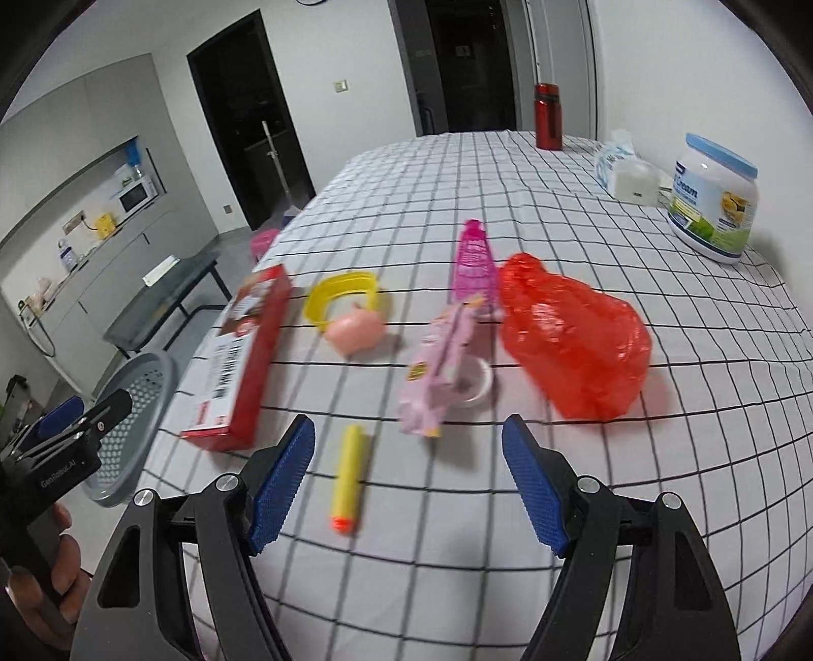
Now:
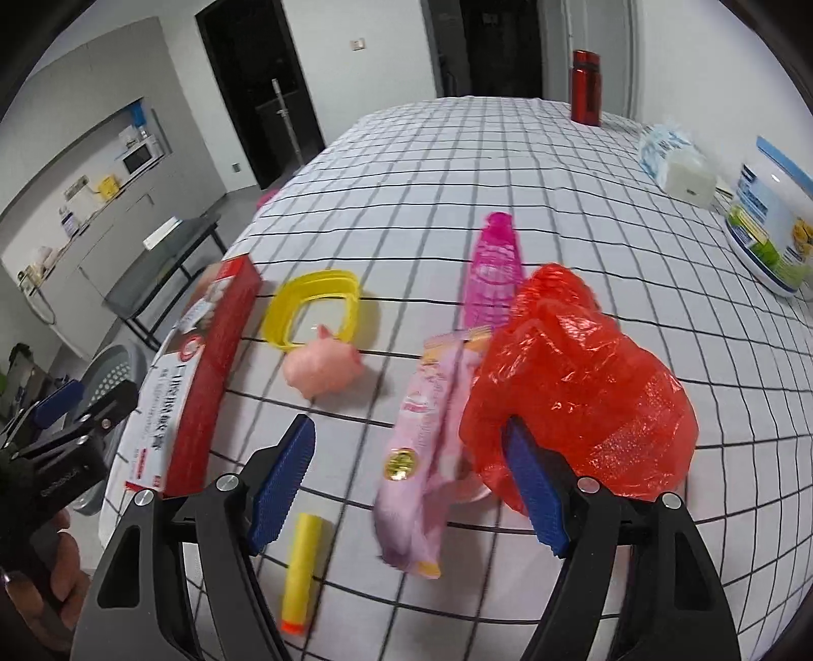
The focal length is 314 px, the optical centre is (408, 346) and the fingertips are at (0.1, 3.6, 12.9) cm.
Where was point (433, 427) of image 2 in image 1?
[439, 348]
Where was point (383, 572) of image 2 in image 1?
[413, 466]
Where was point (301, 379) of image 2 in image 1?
[342, 337]
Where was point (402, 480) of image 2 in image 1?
[416, 381]
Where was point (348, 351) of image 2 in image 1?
[376, 317]
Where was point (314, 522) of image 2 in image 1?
[356, 437]
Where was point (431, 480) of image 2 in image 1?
[437, 379]
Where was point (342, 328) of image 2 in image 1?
[367, 308]
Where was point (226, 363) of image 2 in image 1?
[272, 342]
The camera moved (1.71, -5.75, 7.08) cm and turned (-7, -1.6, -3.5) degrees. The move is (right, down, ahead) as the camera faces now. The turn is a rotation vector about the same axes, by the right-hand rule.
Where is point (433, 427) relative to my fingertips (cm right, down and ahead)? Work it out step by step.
Same point in image 1: (439, 348)
Lens distortion: small
Without the rotation = (439, 348) rotated by (7, 1.6, 3.5) degrees = (449, 312)
Shift in y = 312 − 427 = -115 px
Pixels from centre = 312 − 346 = -34 px
Depth = (focal length × move down − pixels from centre × move ahead) / shift = (314 × (-5.75) − (-34) × 7.08) / (-115) = (-1805.5 − (-240.72)) / (-115) = -1564.78 / (-115) = 13.6 cm
Right of the camera = (x − centre x) × depth / focal length = (433 − 408) × 13.6 / 314 = 1.1 cm
Down from the camera = (y − centre y) × depth / focal length = (427 − 346) × 13.6 / 314 = 3.5 cm
From the fingertips = (right, down, depth) − fingertips = (1.1, 3.5, 13.6) − (0.1, 3.6, 12.9) = (1.0, -0.1, 0.7) cm
Between the fingers? maybe
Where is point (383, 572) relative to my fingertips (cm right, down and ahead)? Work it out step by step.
Same point in image 1: (413, 466)
Lens distortion: too large to triangulate
Depth ≈ 12.2 cm
Right of the camera ≈ -1.2 cm
Down from the camera ≈ 10.9 cm
From the fingertips = (right, down, depth) − fingertips = (-1.2, 10.9, 12.2) − (0.1, 3.6, 12.9) = (-1.3, 7.3, -0.7) cm
Between the fingers? no
